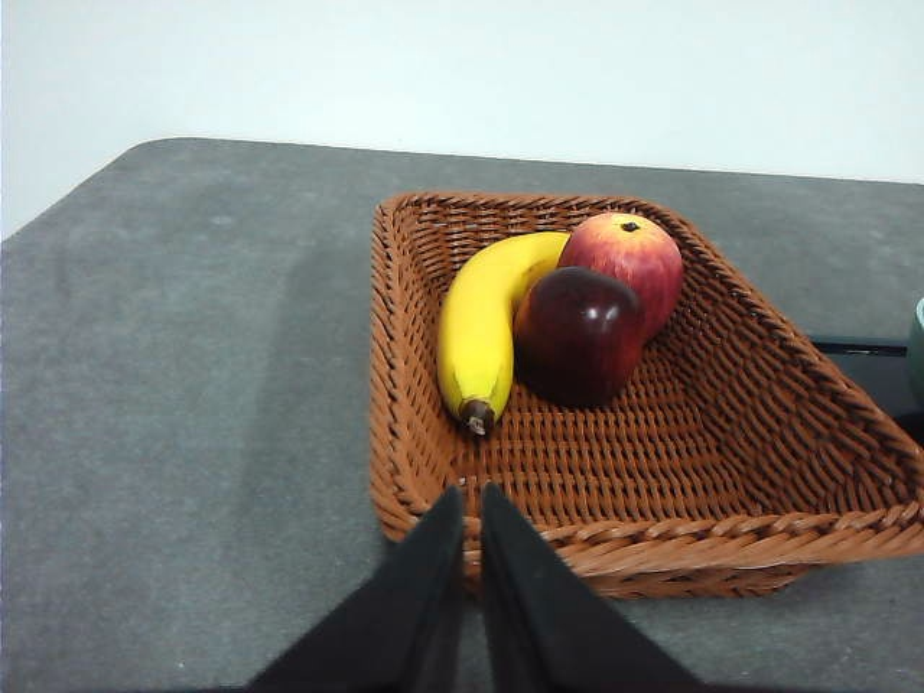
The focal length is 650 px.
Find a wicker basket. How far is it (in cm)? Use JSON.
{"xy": [433, 477], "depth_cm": 25.2}
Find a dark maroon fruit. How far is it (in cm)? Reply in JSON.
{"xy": [578, 337], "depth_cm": 29.7}
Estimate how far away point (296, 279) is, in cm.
44.2
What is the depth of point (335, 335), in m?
0.386
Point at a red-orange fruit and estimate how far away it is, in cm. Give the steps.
Pixel: (633, 262)
Endpoints: (584, 223), (674, 304)
Size in the image = √((674 − 584)² + (304 − 223)²) = 121 px
Actual size ≈ 6.5 cm
Distance = focal length × actual size ÷ size in the image = 650 × 6.5 ÷ 121 = 34.9 cm
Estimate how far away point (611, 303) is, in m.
0.299
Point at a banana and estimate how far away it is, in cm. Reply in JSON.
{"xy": [485, 327], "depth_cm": 30.9}
